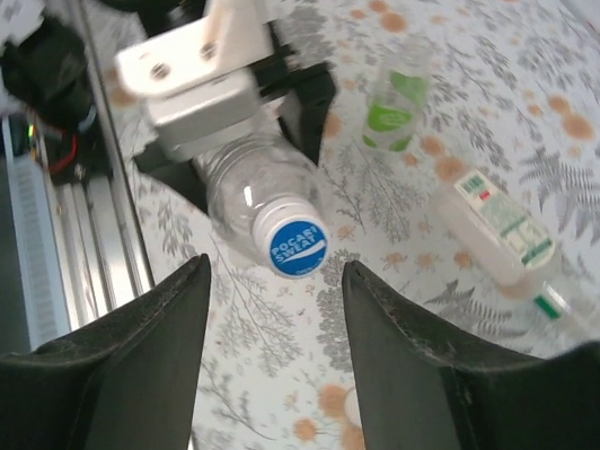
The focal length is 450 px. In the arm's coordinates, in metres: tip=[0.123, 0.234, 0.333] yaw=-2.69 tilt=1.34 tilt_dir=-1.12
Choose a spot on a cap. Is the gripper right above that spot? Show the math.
Cap: pixel (293, 246)
Where the gripper would land: (272, 380)
Offset right in the picture ≈ 0.007 m
Offset up in the picture ≈ 0.019 m
Picture right, in the arm's axes = (cos(yaw), sin(yaw)) = (cos(-2.69), sin(-2.69)) = (-0.900, -0.436)
Picture up, in the arm's axes = (-sin(yaw), cos(yaw)) = (0.436, -0.900)
Move = offset right × picture right + offset up × picture up = 0.007 × (-0.900, -0.436) + 0.019 × (0.436, -0.900) = (0.002, -0.020) m
Target = tip + move = (0.123, 0.234) + (0.002, -0.020) = (0.125, 0.214) m
Length of the move = √(0.002² + (-0.020)²) = 0.02010 m
Lined up (within 0.02 m)? 0.02010 ≥ 0.02, so no
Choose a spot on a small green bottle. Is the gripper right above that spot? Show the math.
Small green bottle: pixel (397, 112)
Where the gripper would land: (272, 380)
Offset right in the picture ≈ 0.128 m
Offset up in the picture ≈ 0.259 m
Picture right, in the arm's axes = (cos(yaw), sin(yaw)) = (cos(-2.69), sin(-2.69)) = (-0.900, -0.436)
Picture up, in the arm's axes = (-sin(yaw), cos(yaw)) = (0.436, -0.900)
Move = offset right × picture right + offset up × picture up = 0.128 × (-0.900, -0.436) + 0.259 × (0.436, -0.900) = (-0.002, -0.289) m
Target = tip + move = (0.123, 0.234) + (-0.002, -0.289) = (0.121, -0.055) m
Length of the move = √((-0.002)² + (-0.289)²) = 0.289 m
Lined up (within 0.02 m)? 0.289 ≥ 0.02, so no
